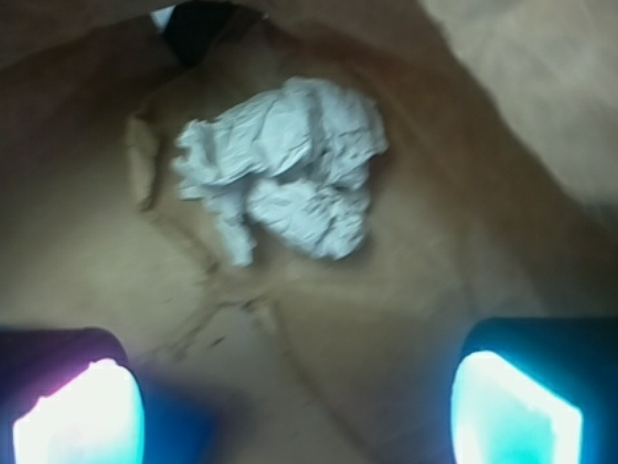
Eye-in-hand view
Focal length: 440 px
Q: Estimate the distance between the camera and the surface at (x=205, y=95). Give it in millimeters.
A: 139 millimeters.
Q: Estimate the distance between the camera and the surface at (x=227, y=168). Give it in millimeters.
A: 108 millimeters.
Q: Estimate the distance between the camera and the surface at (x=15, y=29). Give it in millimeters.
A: 86 millimeters.
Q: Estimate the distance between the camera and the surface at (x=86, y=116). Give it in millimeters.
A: 142 millimeters.
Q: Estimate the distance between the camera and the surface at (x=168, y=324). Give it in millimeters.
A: 139 millimeters.
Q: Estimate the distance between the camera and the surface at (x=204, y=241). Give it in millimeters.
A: 137 millimeters.
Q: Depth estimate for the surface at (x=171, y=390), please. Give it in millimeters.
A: 136 millimeters.
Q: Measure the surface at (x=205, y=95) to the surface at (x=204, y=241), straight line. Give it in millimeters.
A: 48 millimeters.
